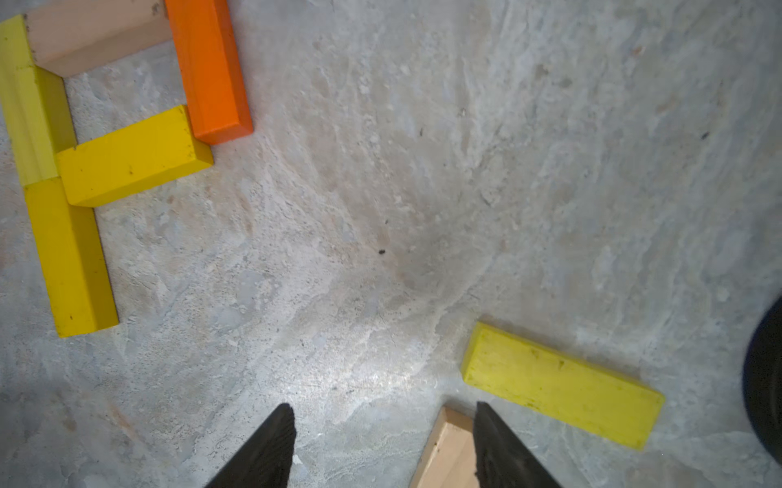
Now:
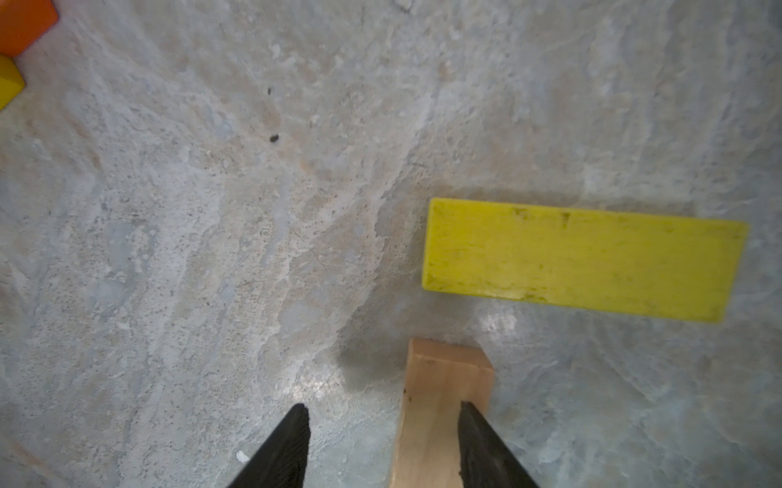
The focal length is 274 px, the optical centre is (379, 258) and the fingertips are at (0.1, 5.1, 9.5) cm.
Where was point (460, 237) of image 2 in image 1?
[495, 357]
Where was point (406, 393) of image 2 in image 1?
[436, 446]
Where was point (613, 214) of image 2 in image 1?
[590, 369]
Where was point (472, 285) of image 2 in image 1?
[496, 388]
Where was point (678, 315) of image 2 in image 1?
[617, 440]
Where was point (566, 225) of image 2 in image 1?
[560, 368]
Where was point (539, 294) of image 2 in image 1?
[536, 405]
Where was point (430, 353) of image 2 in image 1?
[457, 423]
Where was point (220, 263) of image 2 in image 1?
[320, 319]
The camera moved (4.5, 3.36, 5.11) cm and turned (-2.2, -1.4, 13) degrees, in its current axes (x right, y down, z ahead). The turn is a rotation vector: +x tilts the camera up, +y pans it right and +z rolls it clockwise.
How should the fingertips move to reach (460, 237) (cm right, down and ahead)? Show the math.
Same point in image 1: (495, 357)
Lens distortion: small, but non-square pixels can throw off triangulation
Depth ≈ 9.0 cm
Right of the camera = (x − centre x) × depth ÷ focal length = (460 − 379) × 9.0 ÷ 274 = 2.7 cm
Down from the camera = (y − centre y) × depth ÷ focal length = (237 − 258) × 9.0 ÷ 274 = -0.7 cm
From the fingertips = (right, down, depth) − fingertips = (2.7, -0.7, 9.0) − (0.1, 5.1, 9.5) = (2.6, -5.8, -0.5) cm
If I closed now, would that point be between the fingertips? no
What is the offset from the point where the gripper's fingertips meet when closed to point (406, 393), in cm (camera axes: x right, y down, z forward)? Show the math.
Same point in image 1: (436, 446)
Lens distortion: small
Without the rotation = (436, 446) rotated by (2.2, 1.4, -13) degrees = (481, 414)
Shift in x = 481 − 406 = 75 px
Pixels from centre = 481 − 379 = 102 px
Depth = (focal length × move right − pixels from centre × move ahead) ÷ shift = (274 × 4.5 − 102 × 5.11) ÷ 75 = (1233 − 521.22) ÷ 75 = 711.78 ÷ 75 = 9.5 cm
Right of the camera ≈ 0.9 cm
Down from the camera ≈ 4.3 cm
From the fingertips = (right, down, depth) − fingertips = (0.9, 4.3, 9.5) − (0.1, 5.1, 9.5) = (0.8, -0.8, 0.0) cm
If I closed now, would that point be between the fingertips? yes
